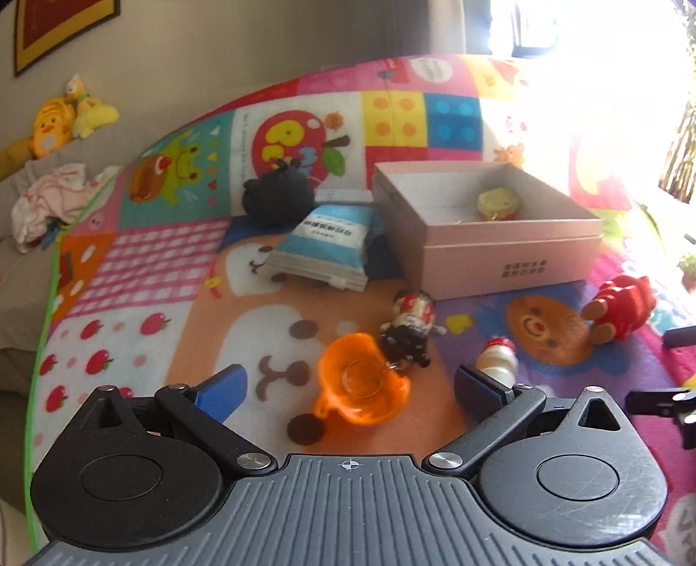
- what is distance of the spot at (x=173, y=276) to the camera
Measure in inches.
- 12.7 in
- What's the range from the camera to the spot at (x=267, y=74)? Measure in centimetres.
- 102.7 cm
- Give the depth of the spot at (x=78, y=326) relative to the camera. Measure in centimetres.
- 25.8 cm
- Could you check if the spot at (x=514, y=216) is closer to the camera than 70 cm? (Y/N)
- Y
